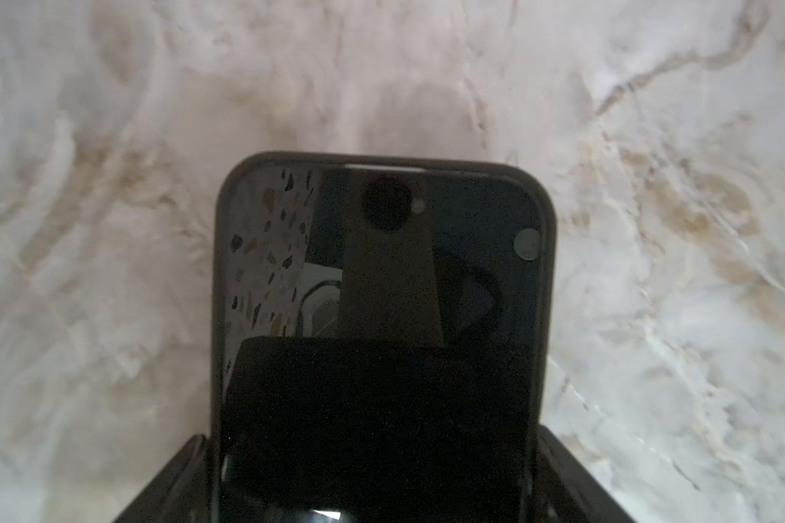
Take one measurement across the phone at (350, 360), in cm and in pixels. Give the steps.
True span ≈ 7.0 cm
Opposite edges: (212, 355), (544, 368)
Span in pixels = √((544 - 212)² + (368 - 355)²) = 332 px
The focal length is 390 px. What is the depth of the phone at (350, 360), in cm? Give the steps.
Distance = focal length × true span / span in pixels = 390 × 7.0 / 332 = 8.2 cm
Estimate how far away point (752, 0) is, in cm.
10.6
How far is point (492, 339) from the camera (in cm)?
8.2
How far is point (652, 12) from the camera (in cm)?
10.3
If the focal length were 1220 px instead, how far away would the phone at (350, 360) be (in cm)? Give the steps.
Distance = focal length × true span / span in pixels = 1220 × 7.0 / 332 = 25.7 cm
